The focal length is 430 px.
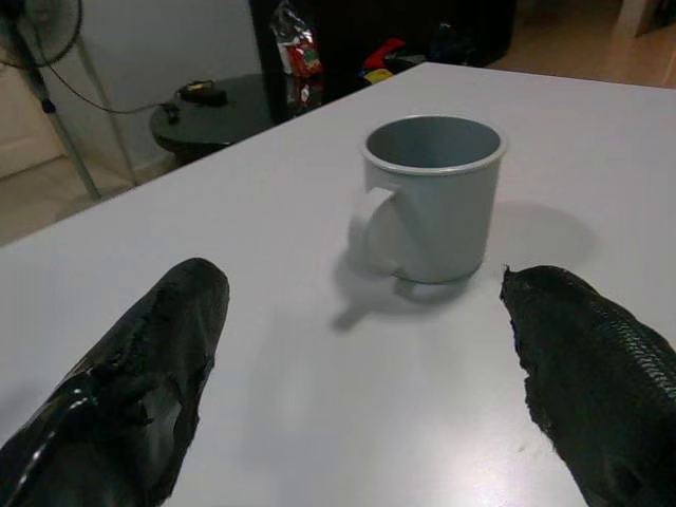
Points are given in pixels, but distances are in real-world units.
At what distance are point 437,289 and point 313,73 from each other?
135.1 cm

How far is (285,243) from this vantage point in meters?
0.314

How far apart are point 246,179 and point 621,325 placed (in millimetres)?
370

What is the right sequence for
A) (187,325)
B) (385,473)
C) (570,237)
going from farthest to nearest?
1. (570,237)
2. (385,473)
3. (187,325)

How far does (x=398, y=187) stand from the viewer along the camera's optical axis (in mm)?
227

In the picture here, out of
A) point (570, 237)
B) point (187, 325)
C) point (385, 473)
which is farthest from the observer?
point (570, 237)

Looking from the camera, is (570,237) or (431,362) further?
(570,237)

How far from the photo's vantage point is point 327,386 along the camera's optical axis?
0.216m

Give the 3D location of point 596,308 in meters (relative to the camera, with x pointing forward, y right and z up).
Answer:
(0.073, 0.044, -0.010)

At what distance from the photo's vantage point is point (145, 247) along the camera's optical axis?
13.01 inches

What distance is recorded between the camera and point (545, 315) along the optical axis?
8.2 centimetres

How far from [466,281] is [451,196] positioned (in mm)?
61

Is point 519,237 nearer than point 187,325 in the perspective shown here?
No

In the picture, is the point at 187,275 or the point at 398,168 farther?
the point at 398,168

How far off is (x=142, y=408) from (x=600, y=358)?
0.070m

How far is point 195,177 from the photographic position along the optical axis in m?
0.420

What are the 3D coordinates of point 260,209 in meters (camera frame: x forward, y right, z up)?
(0.357, -0.063, 0.033)

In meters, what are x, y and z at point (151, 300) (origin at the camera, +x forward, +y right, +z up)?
(0.074, -0.032, -0.009)

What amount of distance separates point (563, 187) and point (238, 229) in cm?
25.5

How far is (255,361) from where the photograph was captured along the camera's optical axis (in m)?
0.232

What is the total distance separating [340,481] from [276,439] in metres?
0.035

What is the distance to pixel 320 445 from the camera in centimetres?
19.2

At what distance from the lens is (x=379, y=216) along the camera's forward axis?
23.2 centimetres
